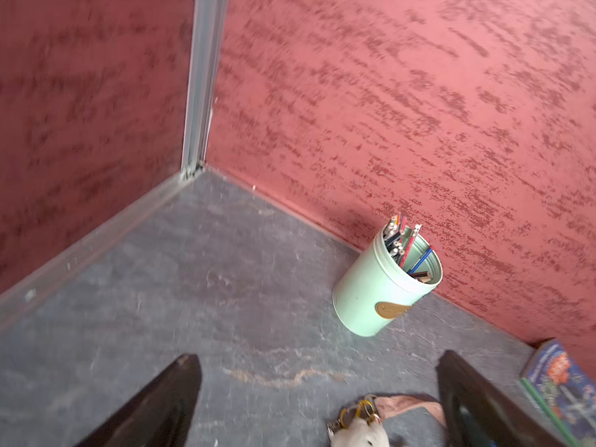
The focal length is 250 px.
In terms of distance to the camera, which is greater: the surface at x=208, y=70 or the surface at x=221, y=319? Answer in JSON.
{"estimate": "surface at x=208, y=70"}
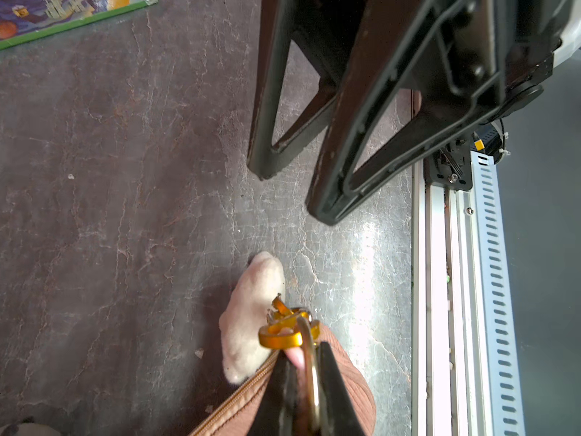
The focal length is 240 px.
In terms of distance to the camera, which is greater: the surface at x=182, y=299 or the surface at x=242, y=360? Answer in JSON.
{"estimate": "surface at x=182, y=299"}
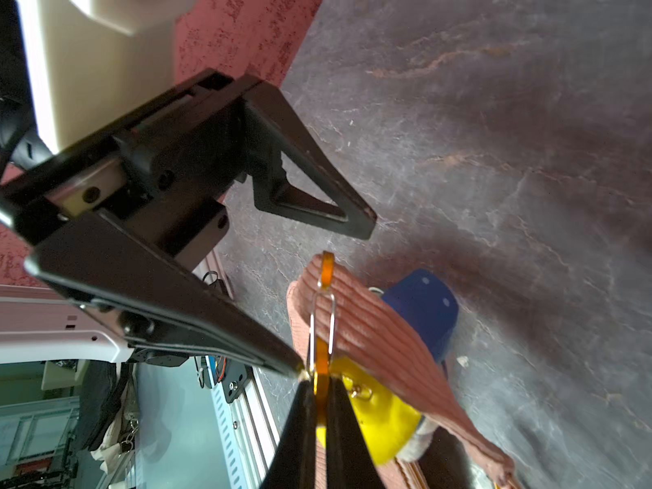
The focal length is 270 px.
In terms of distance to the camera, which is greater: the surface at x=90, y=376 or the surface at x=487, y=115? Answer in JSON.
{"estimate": "surface at x=90, y=376"}
